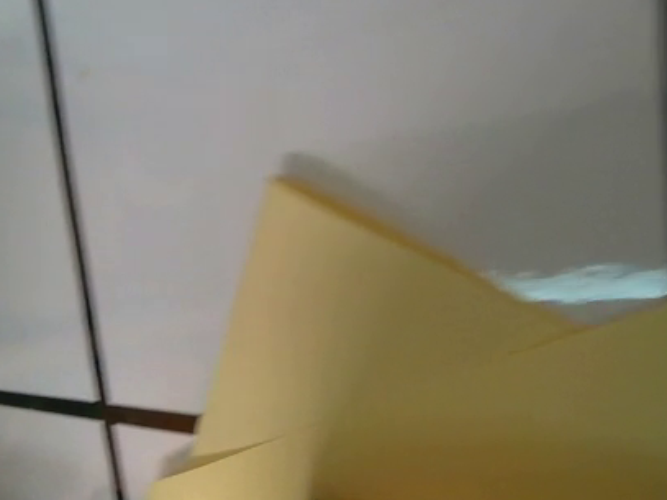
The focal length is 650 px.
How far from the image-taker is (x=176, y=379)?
10.8cm

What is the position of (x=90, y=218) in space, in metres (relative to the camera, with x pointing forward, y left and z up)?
(0.116, 0.044, 0.006)

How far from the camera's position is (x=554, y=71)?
0.228ft

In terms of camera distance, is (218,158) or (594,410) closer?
(594,410)

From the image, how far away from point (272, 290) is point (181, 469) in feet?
0.134

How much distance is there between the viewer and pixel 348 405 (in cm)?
8.8

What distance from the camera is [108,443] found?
0.398ft

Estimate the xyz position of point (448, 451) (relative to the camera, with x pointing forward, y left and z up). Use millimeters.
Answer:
(80, -14, -25)

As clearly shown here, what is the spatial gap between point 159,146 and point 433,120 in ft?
0.155

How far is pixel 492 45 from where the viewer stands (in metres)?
0.073

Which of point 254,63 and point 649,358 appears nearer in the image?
point 649,358

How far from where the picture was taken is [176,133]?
10.1 centimetres

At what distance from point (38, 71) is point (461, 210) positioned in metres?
0.087

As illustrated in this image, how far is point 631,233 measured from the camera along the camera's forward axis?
0.067 meters

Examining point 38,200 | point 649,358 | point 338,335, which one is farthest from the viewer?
point 38,200

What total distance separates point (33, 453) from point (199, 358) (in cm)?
6.4

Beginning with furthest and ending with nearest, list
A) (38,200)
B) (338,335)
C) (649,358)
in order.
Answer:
(38,200), (338,335), (649,358)

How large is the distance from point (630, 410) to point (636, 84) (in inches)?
1.29

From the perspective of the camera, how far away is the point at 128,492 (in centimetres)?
12.0

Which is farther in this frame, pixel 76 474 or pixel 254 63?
pixel 76 474

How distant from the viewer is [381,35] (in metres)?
0.080

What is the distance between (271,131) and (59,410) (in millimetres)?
80

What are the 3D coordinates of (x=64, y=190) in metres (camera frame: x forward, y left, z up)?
(0.120, 0.050, 0.011)
